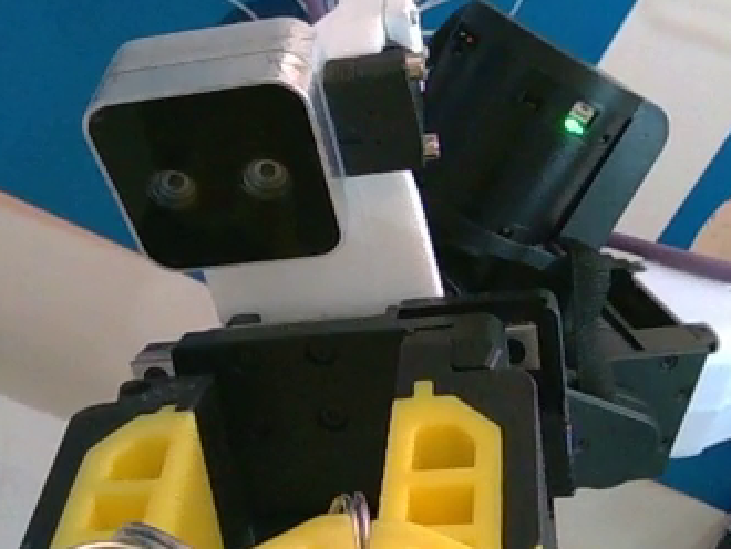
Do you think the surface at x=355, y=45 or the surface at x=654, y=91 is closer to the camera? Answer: The surface at x=355, y=45.
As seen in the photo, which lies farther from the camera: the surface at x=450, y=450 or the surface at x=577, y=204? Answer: The surface at x=577, y=204.
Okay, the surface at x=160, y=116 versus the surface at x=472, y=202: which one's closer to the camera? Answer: The surface at x=160, y=116.
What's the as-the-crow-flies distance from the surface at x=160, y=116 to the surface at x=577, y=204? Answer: 13.9 cm.
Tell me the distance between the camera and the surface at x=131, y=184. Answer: 16.1 cm.
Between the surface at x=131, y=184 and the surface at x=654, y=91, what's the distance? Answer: 58.6 cm.
